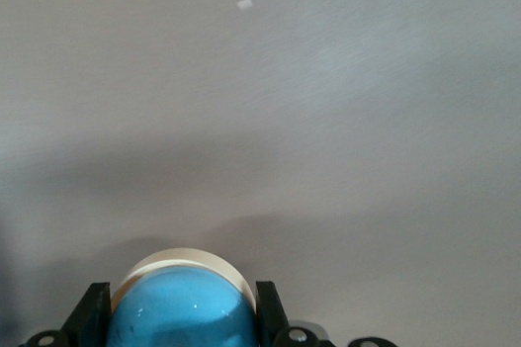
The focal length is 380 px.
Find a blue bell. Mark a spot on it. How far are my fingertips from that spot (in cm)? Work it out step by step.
Where the fingertips would meet: at (181, 298), depth ≈ 16.4 cm
Blue bell: at (180, 330), depth ≈ 12.2 cm
Ahead = object depth − fingertip depth = 12.2 − 16.4 = -4.2 cm
Right of the fingertips ≈ 0.2 cm
Down from the fingertips ≈ -0.5 cm
Total distance = √(ahead² + right² + down²) = √((-4.2)² + 0.2² + (-0.5)²) = 4.2 cm
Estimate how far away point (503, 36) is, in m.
0.19
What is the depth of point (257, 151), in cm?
20.4
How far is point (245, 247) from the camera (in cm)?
20.9
